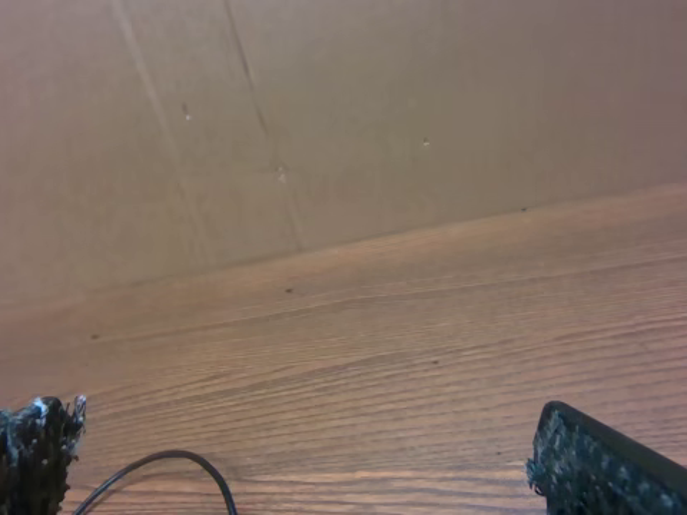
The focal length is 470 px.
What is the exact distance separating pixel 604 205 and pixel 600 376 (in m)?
0.29

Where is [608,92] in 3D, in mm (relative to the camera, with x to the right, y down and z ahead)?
(295, -185, 535)

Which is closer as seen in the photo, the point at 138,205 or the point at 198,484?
the point at 198,484

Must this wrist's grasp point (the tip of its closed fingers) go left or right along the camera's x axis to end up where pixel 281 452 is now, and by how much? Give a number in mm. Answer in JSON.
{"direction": "left", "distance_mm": 39}

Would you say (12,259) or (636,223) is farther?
(12,259)

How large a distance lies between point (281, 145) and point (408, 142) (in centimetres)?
16.3

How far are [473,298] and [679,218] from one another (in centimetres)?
23.4

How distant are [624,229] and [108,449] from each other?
544 mm

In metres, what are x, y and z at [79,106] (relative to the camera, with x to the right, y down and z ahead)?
(-0.363, -0.207, 0.607)

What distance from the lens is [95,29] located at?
1.842 feet

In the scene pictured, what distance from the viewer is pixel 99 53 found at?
0.57 meters

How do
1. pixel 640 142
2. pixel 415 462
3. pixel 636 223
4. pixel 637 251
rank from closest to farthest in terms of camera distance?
pixel 415 462 → pixel 637 251 → pixel 636 223 → pixel 640 142

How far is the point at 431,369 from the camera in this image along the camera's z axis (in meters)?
0.38

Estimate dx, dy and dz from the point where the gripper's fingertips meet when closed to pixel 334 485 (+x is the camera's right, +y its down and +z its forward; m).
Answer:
(0.000, 0.116, 0.210)

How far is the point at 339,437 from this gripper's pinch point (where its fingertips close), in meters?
0.27

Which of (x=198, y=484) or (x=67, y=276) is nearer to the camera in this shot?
(x=198, y=484)

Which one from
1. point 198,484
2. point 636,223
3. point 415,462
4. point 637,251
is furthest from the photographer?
point 636,223

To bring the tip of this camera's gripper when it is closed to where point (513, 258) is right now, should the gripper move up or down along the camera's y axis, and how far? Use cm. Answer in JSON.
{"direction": "up", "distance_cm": 3.4}

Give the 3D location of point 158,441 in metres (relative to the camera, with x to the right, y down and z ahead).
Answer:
(-0.157, 0.156, 0.381)

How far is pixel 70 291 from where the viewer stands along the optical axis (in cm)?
74.8

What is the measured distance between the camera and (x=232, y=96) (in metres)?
0.58

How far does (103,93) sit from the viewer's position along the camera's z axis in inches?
23.50

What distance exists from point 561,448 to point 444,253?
0.47m

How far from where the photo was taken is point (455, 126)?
569mm

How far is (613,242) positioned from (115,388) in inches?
20.93

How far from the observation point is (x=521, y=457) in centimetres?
29.4

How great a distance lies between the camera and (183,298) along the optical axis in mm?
627
